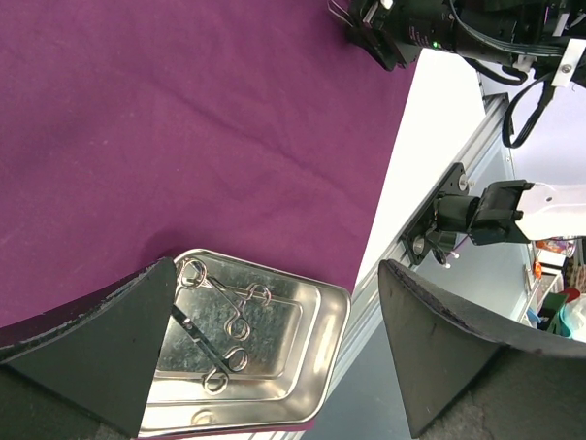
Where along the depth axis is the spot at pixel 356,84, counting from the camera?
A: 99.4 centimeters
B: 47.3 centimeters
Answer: B
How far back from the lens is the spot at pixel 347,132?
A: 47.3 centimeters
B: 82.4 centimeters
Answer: A
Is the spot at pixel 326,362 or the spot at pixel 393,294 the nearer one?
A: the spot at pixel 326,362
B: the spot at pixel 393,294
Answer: B
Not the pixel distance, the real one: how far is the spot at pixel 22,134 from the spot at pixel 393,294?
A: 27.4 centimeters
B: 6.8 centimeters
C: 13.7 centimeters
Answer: A
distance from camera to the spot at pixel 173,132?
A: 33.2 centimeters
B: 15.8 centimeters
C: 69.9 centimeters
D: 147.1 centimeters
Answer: A
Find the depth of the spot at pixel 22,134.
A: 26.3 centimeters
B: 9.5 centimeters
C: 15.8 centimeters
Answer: A
